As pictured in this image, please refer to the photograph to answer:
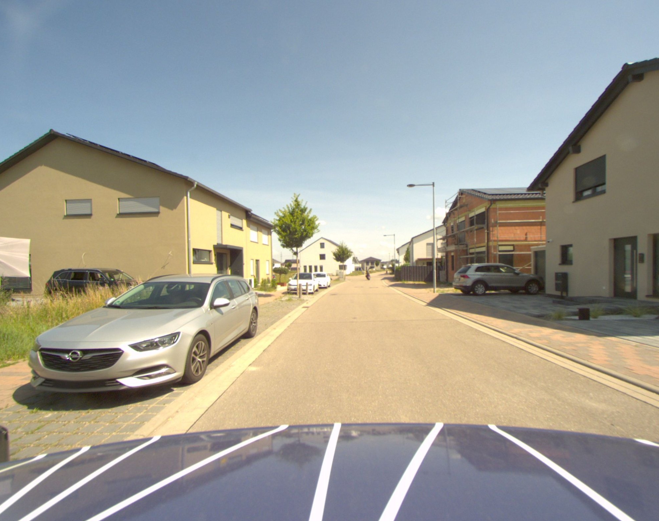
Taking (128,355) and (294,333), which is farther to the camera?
(294,333)

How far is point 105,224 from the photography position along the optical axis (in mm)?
16281

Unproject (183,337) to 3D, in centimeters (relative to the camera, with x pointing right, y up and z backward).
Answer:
(-195, -104, -404)

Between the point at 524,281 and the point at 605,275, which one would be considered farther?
the point at 524,281

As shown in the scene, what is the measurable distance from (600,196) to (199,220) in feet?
60.8

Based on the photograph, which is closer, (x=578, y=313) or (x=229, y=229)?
(x=578, y=313)

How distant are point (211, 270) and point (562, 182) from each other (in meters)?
18.5

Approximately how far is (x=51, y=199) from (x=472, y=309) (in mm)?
21493

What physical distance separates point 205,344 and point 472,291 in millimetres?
13923

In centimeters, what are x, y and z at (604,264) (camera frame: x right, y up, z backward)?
(1009, -18, -1069)

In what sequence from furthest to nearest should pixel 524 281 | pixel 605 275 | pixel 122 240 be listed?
pixel 122 240
pixel 524 281
pixel 605 275

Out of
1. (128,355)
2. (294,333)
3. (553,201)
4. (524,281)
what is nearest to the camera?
(128,355)

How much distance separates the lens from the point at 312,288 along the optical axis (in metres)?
19.8

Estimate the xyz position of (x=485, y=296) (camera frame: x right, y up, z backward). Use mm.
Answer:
(8222, -1886, -15433)

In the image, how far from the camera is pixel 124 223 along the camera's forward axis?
16.2 m

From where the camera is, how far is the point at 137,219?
16.1 metres

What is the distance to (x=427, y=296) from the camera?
16.1 meters

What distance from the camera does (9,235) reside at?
55.3 feet

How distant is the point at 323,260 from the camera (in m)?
75.4

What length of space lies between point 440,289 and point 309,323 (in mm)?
13903

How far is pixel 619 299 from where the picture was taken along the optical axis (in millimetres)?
10264

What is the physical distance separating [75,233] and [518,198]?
1020 inches

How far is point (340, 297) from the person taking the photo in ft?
61.4
